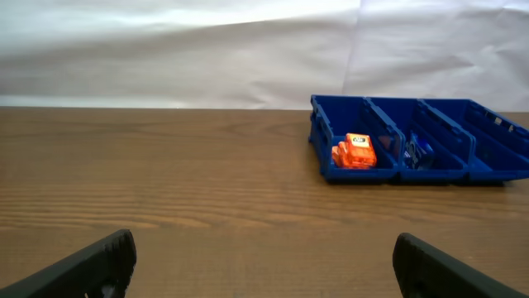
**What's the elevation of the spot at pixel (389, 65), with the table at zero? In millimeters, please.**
It's 109 mm up.

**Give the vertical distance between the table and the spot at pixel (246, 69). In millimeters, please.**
Its height is 93 mm.

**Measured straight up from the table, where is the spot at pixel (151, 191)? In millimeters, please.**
It's 0 mm up.

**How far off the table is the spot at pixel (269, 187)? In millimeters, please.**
It's 0 mm up.

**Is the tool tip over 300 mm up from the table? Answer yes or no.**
no

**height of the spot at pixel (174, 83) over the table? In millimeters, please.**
Its height is 58 mm.

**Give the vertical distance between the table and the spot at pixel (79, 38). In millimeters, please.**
Its height is 147 mm.

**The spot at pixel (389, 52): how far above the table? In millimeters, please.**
Its height is 135 mm.

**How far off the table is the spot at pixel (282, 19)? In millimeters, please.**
It's 191 mm up.

